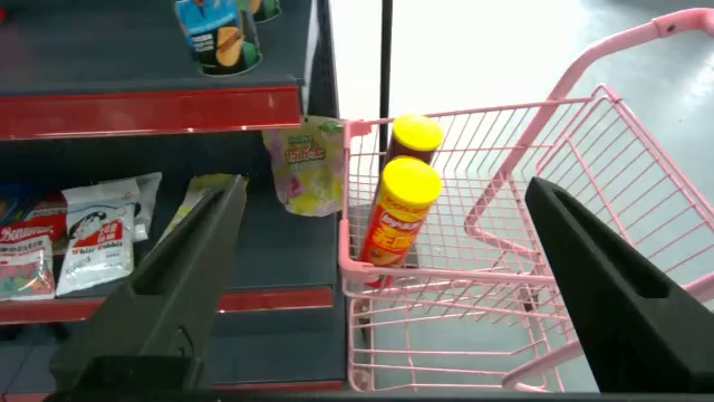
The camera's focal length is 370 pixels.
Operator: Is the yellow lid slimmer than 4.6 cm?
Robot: No
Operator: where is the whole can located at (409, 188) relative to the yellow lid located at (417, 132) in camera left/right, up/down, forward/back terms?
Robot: Left by 2.2 cm; down by 7.5 cm; back by 7.4 cm
